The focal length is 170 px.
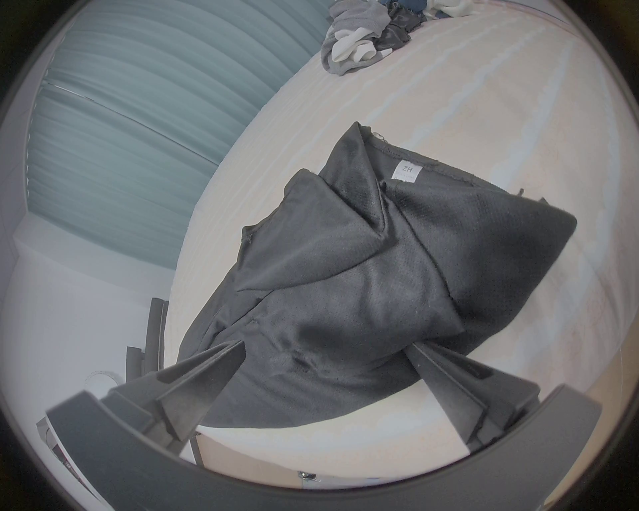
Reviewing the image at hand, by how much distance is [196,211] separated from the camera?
1.088 meters

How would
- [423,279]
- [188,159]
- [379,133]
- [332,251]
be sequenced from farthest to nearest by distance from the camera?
1. [188,159]
2. [379,133]
3. [332,251]
4. [423,279]

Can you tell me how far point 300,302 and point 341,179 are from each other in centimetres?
10.7

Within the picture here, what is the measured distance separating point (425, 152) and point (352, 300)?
0.126 meters

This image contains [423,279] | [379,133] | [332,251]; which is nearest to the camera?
[423,279]

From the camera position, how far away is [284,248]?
170mm

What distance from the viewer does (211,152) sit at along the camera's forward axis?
1.190 m

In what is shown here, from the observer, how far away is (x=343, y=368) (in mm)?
96

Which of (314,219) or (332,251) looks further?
(314,219)

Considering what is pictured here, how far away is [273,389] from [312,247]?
0.129 m

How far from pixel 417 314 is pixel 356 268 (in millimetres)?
48

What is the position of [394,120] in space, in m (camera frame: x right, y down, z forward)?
(0.077, -0.137, 0.139)

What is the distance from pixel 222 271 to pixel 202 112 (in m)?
1.489

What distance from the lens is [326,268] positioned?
125 mm

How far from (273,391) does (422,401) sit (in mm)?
120

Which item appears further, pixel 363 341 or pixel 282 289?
pixel 282 289

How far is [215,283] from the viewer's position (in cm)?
31.0

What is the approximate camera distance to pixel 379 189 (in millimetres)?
112

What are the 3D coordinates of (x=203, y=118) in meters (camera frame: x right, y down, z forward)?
(-0.913, -1.074, 0.971)

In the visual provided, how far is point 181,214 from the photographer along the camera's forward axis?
1489mm

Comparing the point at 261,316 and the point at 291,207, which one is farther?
the point at 291,207

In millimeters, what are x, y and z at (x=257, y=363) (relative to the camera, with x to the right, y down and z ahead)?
(-61, 107, 149)

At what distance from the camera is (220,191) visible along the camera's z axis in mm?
612
